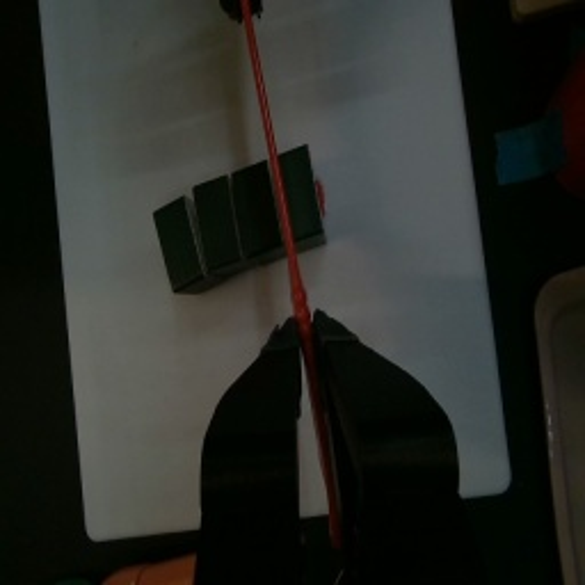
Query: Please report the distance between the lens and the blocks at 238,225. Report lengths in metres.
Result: 0.190 m.
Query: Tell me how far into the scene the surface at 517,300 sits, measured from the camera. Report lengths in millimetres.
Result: 208 mm.
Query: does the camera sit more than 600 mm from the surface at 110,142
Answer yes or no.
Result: No.
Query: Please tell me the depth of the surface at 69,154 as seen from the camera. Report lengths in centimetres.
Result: 25.0 cm.
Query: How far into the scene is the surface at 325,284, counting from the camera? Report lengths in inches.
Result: 8.7 in.
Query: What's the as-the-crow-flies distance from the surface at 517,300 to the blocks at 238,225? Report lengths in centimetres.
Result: 16.4 cm.
